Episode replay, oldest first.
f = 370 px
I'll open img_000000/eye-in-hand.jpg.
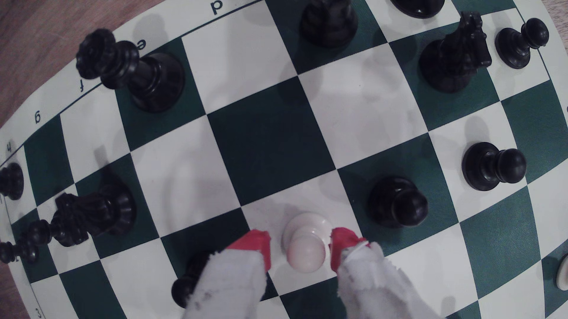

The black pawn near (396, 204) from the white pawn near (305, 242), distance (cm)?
3.2 cm

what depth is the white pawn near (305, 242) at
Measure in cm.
11.6 cm

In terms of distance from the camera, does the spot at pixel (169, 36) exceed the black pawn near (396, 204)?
yes

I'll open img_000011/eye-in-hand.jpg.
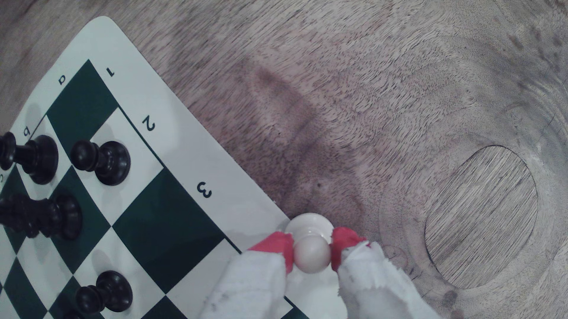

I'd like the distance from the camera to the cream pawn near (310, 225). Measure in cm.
12.8 cm

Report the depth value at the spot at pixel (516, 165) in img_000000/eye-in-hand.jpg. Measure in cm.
9.6 cm

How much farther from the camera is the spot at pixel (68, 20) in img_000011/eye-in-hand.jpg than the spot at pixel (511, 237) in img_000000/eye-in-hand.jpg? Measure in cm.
2.5 cm

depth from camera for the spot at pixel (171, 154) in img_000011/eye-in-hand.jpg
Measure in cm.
13.8 cm

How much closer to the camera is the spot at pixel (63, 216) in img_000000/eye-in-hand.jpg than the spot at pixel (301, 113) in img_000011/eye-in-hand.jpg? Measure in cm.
4.0 cm

